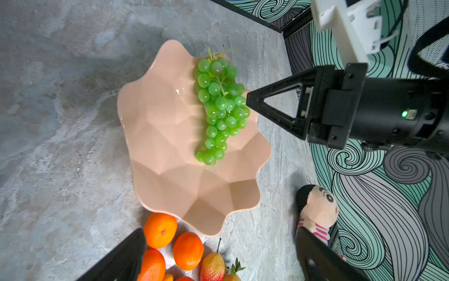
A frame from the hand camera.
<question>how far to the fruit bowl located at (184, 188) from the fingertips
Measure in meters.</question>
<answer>That's about 0.146 m.</answer>
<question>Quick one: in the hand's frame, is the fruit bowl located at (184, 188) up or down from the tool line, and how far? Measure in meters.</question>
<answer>Go 0.070 m down.</answer>
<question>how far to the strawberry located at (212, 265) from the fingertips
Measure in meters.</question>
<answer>That's about 0.189 m.</answer>
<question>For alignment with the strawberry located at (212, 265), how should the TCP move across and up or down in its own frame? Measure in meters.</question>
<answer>Shift 0.011 m left and 0.173 m down.</answer>
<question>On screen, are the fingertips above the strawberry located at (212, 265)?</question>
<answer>Yes.</answer>
